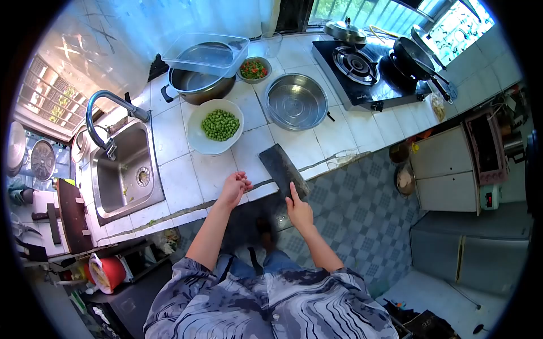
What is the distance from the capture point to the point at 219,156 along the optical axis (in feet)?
1.938

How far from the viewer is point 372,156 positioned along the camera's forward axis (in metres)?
1.480

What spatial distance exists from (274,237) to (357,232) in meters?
0.742

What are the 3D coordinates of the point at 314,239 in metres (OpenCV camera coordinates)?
(0.116, 0.187, 0.472)

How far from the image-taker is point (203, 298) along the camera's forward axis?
9.30 inches

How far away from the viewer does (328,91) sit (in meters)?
0.642

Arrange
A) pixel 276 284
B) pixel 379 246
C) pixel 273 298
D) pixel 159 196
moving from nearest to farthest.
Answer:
pixel 273 298, pixel 276 284, pixel 159 196, pixel 379 246

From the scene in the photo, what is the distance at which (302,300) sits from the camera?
0.266 metres

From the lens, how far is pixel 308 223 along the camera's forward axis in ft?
1.664

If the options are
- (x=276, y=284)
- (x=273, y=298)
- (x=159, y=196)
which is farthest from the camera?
(x=159, y=196)

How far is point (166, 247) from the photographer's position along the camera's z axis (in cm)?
107.7

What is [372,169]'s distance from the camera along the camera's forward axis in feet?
4.764

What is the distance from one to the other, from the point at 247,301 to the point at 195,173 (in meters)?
0.456

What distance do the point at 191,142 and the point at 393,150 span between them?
66.95 inches

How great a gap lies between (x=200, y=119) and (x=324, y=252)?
57.8 cm

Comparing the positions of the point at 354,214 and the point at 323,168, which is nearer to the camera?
the point at 323,168

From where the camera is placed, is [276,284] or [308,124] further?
[308,124]

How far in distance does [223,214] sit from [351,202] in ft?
4.007

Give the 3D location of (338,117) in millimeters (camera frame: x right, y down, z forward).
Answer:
(249, -223, 626)

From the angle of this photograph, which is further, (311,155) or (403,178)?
(403,178)

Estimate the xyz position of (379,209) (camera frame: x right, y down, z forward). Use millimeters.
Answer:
(972, 327, 1381)

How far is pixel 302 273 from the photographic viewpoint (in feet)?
1.185

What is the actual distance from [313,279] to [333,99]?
643mm
